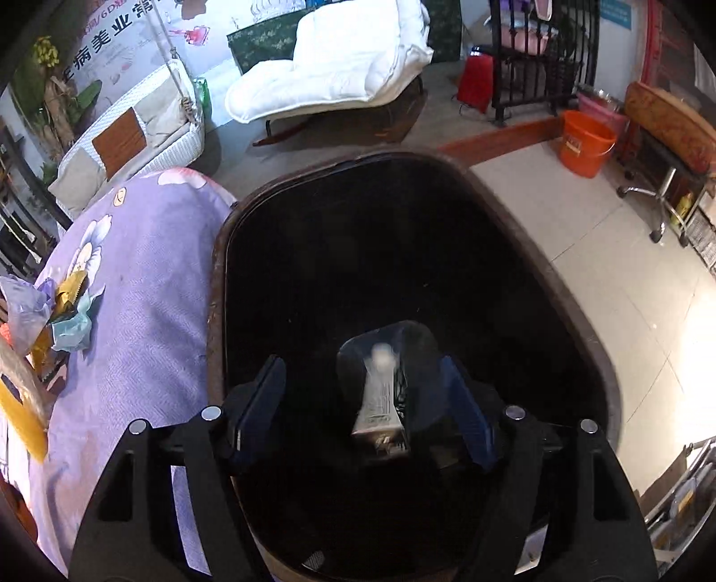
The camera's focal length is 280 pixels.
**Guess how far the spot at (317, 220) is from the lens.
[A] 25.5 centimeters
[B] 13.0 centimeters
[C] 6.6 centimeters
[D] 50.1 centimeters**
[A] 25.5 centimeters

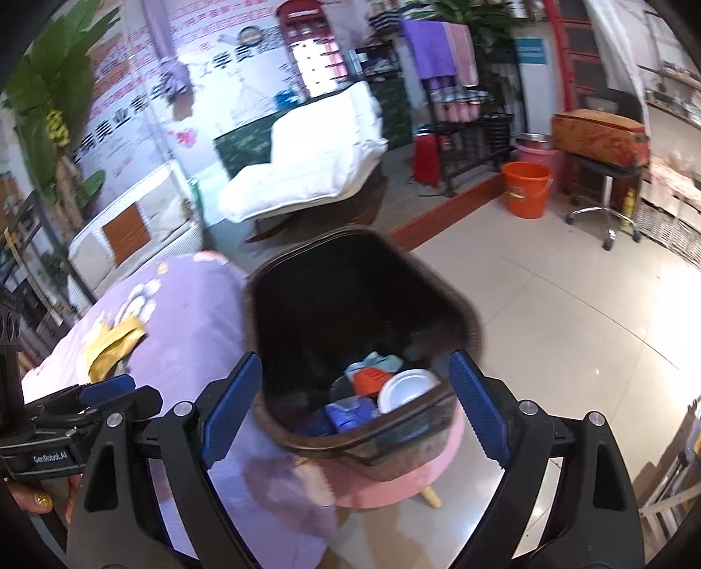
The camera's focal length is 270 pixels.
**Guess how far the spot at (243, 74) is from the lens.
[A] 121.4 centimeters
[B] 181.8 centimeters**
[B] 181.8 centimeters

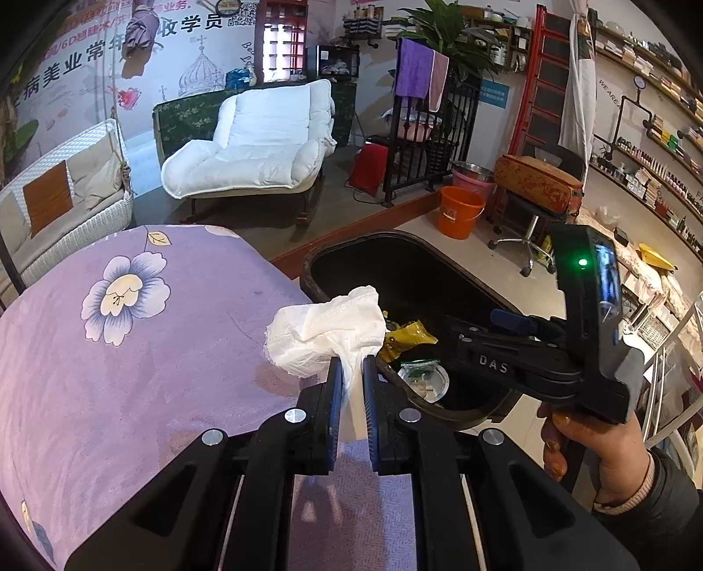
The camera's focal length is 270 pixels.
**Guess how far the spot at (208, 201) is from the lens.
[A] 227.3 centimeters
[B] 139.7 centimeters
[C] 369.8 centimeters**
[B] 139.7 centimeters

